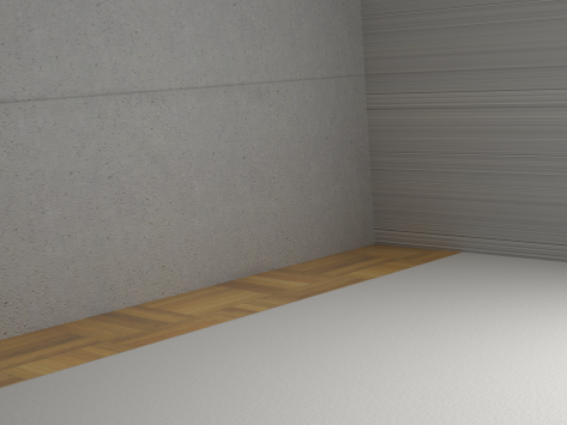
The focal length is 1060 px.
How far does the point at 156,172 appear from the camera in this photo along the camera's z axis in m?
5.67

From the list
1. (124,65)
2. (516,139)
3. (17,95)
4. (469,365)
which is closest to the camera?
(469,365)

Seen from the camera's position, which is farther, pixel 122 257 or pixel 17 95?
pixel 122 257

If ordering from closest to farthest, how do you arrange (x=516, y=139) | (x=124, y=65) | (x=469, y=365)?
(x=469, y=365)
(x=124, y=65)
(x=516, y=139)

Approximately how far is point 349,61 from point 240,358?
269 cm

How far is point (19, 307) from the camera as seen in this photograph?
521cm

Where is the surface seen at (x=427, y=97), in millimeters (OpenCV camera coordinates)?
(868, -693, 6353)

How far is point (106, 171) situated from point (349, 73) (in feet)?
6.06

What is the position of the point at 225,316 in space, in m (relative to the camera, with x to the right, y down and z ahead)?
(-0.27, 0.49, 5.22)

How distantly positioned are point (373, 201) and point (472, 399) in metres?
3.19

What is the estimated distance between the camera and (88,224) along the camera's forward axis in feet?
17.8

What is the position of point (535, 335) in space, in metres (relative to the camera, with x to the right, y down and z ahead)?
(1.05, 0.52, 4.41)

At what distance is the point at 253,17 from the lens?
19.8ft

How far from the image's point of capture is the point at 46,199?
525 centimetres

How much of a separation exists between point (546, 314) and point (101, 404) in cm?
196

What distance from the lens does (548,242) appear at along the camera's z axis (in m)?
5.87

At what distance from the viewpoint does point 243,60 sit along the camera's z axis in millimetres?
6020

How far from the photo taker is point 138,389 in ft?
13.7

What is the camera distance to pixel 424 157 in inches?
253

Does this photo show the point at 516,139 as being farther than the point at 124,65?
Yes

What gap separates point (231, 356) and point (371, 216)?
8.15 ft

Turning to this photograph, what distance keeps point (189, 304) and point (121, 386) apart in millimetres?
1323
